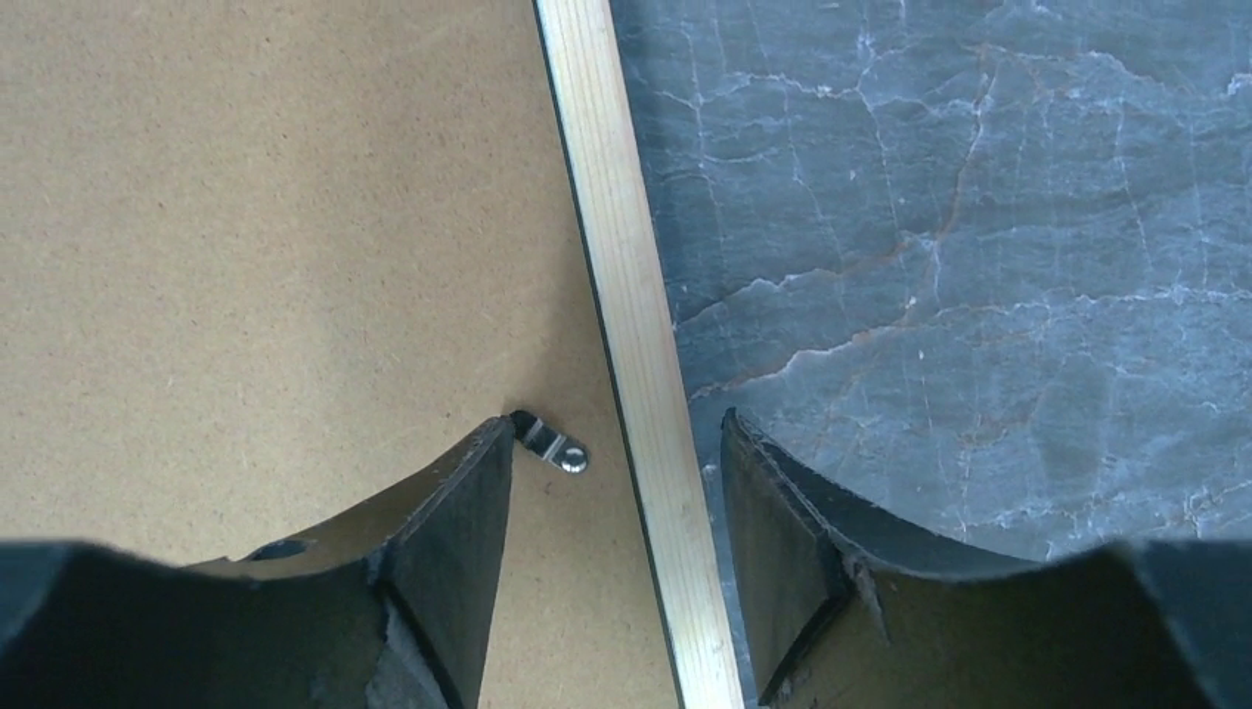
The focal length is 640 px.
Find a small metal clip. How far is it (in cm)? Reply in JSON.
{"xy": [545, 442], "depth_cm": 16.1}
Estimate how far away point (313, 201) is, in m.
0.151
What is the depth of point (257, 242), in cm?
15.1
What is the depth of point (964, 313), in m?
0.169
